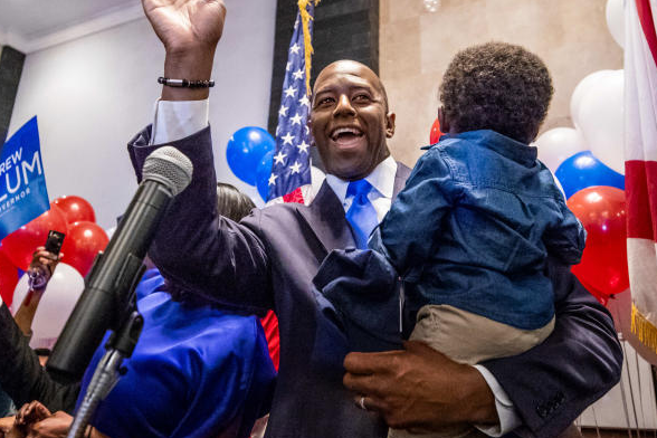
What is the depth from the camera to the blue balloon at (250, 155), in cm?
370.5
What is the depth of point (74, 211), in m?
4.303
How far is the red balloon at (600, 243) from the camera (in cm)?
210.2
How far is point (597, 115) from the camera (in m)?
2.385
